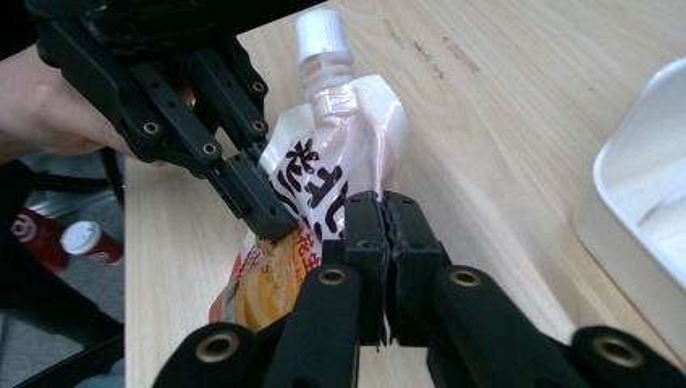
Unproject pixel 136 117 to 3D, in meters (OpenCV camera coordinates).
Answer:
(-0.081, -0.030, 0.137)

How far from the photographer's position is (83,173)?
1.160m

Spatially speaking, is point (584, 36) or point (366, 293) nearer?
point (366, 293)

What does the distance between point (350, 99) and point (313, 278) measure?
6.6 cm

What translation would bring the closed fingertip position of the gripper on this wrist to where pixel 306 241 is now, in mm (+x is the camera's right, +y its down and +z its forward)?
(-22, 11, 20)

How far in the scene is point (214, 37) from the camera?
168 mm

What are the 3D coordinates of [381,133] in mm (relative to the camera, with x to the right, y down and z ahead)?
(11, -17, 101)

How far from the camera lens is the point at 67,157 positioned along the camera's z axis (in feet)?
3.981

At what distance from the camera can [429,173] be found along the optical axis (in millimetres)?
233

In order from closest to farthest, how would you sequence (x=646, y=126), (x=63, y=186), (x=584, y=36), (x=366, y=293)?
(x=366, y=293) → (x=646, y=126) → (x=584, y=36) → (x=63, y=186)

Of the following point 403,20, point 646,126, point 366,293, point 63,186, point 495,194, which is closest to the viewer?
point 366,293

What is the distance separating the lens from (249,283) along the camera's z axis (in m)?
0.148

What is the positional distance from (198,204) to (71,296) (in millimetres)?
271

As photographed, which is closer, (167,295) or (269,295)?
(269,295)

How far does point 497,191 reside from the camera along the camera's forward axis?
0.218 metres

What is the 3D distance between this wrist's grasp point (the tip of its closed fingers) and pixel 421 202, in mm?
118

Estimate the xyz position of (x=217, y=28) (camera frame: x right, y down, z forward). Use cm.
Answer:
(-6.0, -8.0, 16.8)

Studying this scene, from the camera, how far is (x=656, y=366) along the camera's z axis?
0.050 m

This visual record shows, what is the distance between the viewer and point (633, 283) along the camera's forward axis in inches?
6.25

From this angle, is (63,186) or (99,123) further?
(63,186)

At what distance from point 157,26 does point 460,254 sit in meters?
0.189

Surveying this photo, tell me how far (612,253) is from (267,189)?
0.161 meters

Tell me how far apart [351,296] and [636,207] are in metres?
0.208

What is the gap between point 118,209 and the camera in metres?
1.071

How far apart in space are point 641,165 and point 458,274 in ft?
0.586

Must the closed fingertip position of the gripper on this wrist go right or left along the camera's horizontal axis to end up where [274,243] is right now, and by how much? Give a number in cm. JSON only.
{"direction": "left", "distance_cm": 3.8}

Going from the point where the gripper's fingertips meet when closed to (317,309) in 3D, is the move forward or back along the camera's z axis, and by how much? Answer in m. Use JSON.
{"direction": "back", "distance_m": 0.052}
